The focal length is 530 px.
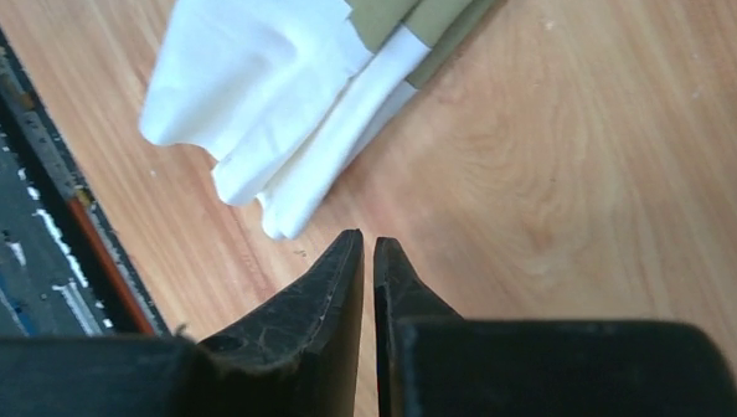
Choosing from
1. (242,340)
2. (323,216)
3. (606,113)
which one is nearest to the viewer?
(242,340)

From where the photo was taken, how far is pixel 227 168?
0.582 ft

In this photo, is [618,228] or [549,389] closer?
[549,389]

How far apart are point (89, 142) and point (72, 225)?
0.190 ft

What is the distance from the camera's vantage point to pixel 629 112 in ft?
0.441

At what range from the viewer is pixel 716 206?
0.437 ft

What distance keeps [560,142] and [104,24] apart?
171 mm

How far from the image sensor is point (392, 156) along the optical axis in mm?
168

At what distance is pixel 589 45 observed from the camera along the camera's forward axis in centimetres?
13.3

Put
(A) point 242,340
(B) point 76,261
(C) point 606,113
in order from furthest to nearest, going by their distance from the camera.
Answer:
(B) point 76,261, (C) point 606,113, (A) point 242,340

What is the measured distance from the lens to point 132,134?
214 mm

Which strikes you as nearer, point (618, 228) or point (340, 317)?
point (340, 317)

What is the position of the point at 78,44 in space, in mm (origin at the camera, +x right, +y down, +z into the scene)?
(-114, -65, 210)

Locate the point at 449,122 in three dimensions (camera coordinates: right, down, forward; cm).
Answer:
(2.4, -2.6, 15.6)

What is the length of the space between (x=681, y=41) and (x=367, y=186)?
0.322 feet

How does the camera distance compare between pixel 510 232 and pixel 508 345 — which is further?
pixel 510 232

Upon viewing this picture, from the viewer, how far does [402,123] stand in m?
0.163

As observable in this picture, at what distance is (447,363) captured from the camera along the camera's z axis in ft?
0.108

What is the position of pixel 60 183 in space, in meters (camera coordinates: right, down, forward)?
(-0.147, -0.012, 0.259)

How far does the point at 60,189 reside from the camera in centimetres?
26.1

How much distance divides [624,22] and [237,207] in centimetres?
14.4

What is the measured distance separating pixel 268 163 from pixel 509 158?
0.074 m
